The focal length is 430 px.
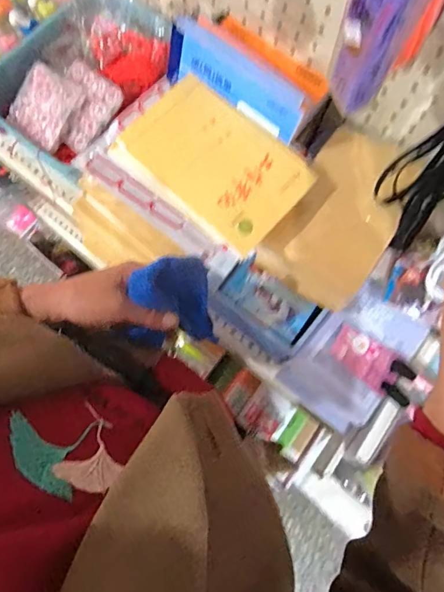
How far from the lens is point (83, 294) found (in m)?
0.384

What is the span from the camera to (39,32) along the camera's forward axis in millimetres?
563

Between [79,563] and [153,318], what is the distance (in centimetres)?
24.2

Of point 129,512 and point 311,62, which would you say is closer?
point 129,512

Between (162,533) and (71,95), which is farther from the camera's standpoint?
(71,95)

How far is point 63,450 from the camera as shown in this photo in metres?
0.228

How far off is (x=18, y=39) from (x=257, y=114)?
1.260 feet

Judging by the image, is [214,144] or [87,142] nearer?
[214,144]

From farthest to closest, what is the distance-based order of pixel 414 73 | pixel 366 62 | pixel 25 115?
pixel 25 115
pixel 414 73
pixel 366 62

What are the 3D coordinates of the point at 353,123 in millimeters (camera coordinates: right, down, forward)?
(166, -219, 533)

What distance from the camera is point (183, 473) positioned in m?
0.203

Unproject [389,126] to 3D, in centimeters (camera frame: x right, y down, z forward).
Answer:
(20.1, -20.6, 51.0)

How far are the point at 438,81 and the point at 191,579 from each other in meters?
0.468

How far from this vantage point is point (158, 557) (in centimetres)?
18.1

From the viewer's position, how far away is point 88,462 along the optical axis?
22.9 cm

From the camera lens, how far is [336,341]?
509 mm

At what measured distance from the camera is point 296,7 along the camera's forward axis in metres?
0.445

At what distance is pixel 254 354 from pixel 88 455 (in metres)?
0.380

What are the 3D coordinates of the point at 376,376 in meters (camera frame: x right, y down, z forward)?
(0.171, 0.087, 0.499)

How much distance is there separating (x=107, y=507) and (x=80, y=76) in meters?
0.548

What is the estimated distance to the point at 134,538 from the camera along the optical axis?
0.599 ft

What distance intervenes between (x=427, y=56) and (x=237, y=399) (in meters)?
0.519

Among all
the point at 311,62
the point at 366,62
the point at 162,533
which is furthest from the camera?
the point at 311,62
